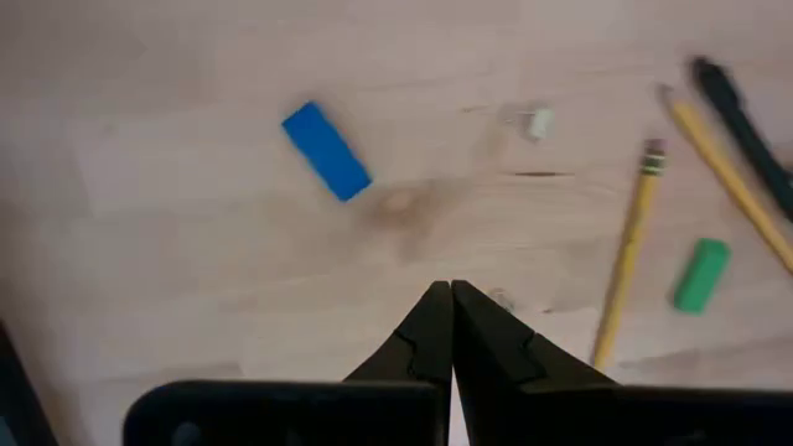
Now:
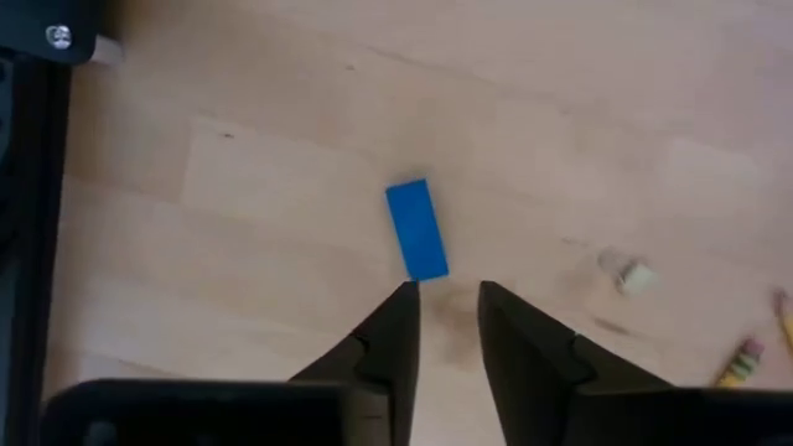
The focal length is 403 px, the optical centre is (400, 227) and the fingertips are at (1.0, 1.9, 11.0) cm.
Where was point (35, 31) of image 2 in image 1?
out of view
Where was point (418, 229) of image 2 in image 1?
[326, 150]
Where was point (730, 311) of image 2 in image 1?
[627, 118]
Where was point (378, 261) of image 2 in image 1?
[305, 192]
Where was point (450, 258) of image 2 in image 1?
[367, 167]
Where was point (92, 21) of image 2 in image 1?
out of view
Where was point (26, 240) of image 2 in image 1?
out of view
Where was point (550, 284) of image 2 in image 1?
[467, 155]
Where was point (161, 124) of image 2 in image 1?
[35, 142]
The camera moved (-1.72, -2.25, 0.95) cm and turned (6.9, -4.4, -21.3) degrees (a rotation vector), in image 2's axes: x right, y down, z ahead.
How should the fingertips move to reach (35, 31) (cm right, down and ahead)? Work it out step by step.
In image 1: out of view, so can't triangulate
Depth by eye ≈ 15.8 cm
Right of the camera ≈ -14.5 cm
Down from the camera ≈ -7.8 cm
From the fingertips = (right, down, depth) − fingertips = (-14.5, -7.8, 15.8) − (1.0, 1.9, 11.0) = (-15.5, -9.7, 4.8) cm
If I closed now, would that point be between the fingertips? no
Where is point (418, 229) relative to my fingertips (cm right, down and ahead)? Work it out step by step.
In image 1: (326, 150)
Lens distortion: small
With the camera's turn undone = (326, 150) rotated by (-6.9, 4.4, 21.3) degrees = (381, 183)
Parallax in y = 183 − 229 = -46 px
Pixels from centre = 183 − 227 = -44 px
Depth = (focal length × move down − pixels from centre × move ahead) ÷ parallax = (403 × (-2.25) − (-44) × 0.95) ÷ (-46) = (-906.75 − (-41.8)) ÷ (-46) = -864.95 ÷ (-46) = 18.8 cm
Right of the camera = (x − centre x) × depth ÷ focal length = (418 − 400) × 18.8 ÷ 403 = 0.8 cm
Down from the camera = (y − centre y) × depth ÷ focal length = (229 − 227) × 18.8 ÷ 403 = 0.1 cm
From the fingertips = (right, down, depth) − fingertips = (0.8, 0.1, 18.8) − (1.0, 1.9, 11.0) = (-0.2, -1.8, 7.8) cm
If I closed now, would that point be between the fingertips? no
